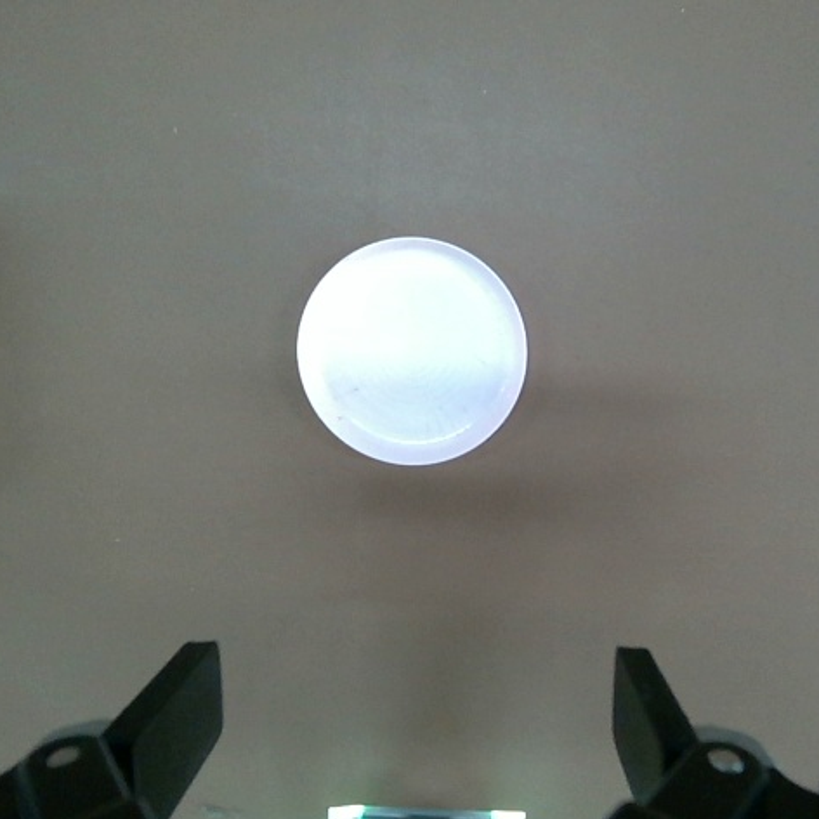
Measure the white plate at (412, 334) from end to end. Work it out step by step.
Physical size ≈ 18.4 cm
Edge pixels: (297, 351), (526, 351)
Size in pixels = 526 − 297 = 229 px
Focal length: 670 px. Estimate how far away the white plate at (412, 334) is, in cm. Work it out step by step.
Depth = focal length × physical size / size in pixels = 670 × 18.4 / 229 = 53.8 cm
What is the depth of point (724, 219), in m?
0.54
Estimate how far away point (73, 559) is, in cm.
59.1
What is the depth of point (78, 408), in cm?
56.1
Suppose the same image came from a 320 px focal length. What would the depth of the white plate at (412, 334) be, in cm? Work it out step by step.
Depth = focal length × physical size / size in pixels = 320 × 18.4 / 229 = 25.7 cm
